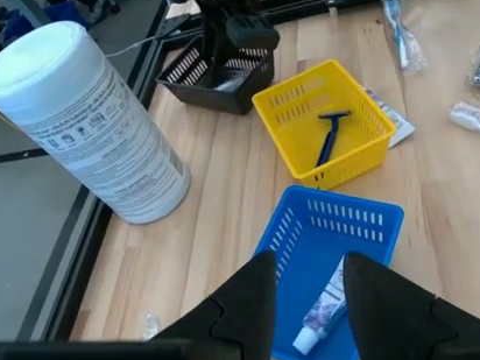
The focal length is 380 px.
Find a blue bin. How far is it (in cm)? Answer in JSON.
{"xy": [326, 224], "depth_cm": 38.4}
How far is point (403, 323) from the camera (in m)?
0.065
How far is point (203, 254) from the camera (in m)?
0.424
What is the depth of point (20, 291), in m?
1.594
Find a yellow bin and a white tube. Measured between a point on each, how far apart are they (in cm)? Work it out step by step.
Yellow bin: pixel (322, 91), depth ≈ 47.7 cm
White tube: pixel (49, 80), depth ≈ 31.4 cm
Gap across the image ≈ 25.1 cm
Depth gap = 47.7 − 31.4 = 16.3 cm
Total distance = √(gap across the image² + depth gap²) = √(25.1² + 16.3²) = 29.9 cm
